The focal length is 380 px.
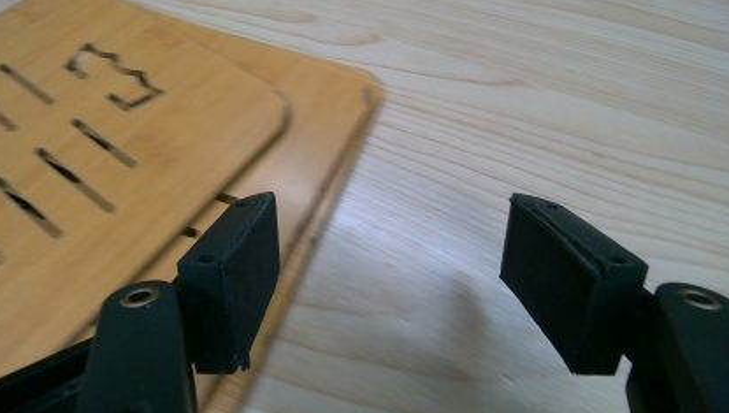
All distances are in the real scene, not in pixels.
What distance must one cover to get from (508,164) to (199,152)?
0.112 metres

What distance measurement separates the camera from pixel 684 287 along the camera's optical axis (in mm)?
65

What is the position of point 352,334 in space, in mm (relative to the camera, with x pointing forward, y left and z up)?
(114, 4, -38)

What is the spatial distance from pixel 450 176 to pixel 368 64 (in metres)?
0.064

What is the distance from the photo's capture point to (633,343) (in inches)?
2.62

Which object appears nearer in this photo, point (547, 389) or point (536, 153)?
point (547, 389)

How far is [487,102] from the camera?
0.155 meters

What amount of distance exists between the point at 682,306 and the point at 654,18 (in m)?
0.177

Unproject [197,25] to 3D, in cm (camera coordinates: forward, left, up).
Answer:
(16.6, 7.3, 8.0)

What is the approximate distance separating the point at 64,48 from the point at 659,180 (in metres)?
0.242

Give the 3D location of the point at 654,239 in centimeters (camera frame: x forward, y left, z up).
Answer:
(12.8, -9.7, -1.1)

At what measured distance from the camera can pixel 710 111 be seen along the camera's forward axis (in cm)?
15.2

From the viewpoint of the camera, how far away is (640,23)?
176 millimetres

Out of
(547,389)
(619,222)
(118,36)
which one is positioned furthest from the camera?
(118,36)

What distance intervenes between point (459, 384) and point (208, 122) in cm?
12.3

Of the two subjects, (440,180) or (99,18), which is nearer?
(440,180)

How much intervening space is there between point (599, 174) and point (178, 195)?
14.9cm

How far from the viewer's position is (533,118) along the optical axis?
0.151m

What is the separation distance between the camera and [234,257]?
0.070 metres

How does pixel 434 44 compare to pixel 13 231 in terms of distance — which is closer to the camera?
pixel 13 231

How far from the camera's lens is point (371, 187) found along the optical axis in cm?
13.7

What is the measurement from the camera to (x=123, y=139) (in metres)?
0.138

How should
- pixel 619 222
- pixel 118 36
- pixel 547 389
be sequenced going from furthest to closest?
pixel 118 36 → pixel 619 222 → pixel 547 389
